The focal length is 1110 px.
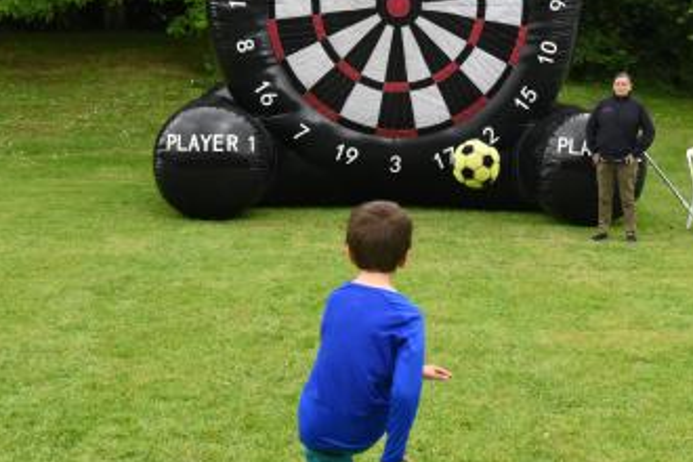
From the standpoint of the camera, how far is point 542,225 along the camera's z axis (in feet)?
29.1

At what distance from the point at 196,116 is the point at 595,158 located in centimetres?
311

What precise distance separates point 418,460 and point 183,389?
119 cm

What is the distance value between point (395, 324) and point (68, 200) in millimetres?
7925

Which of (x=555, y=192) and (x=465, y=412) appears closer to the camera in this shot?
(x=465, y=412)

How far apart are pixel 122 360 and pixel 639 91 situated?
55.1ft

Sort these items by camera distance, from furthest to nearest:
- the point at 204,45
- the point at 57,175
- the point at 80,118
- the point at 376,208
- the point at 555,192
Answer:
the point at 204,45 > the point at 80,118 > the point at 57,175 > the point at 555,192 > the point at 376,208

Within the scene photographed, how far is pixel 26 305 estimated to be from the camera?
611 centimetres

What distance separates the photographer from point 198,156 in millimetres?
8655

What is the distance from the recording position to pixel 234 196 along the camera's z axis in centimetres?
876

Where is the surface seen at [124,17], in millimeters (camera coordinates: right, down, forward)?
(-4535, -4364, 22656)

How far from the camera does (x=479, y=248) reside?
786cm

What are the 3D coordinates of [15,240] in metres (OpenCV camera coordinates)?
(-2.38, 0.06, 8.07)

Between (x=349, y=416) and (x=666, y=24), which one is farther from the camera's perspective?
(x=666, y=24)

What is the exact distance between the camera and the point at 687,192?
11500 mm

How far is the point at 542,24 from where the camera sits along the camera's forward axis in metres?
8.92

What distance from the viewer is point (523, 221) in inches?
356

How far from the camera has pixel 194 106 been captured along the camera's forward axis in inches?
351

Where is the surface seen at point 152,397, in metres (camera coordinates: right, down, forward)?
(-0.79, 0.68, 4.61)

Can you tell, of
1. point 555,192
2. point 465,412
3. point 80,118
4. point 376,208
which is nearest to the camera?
point 376,208

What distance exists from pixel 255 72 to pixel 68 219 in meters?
1.91

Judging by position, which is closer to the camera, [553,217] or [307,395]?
[307,395]

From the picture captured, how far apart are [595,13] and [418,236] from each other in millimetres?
13901
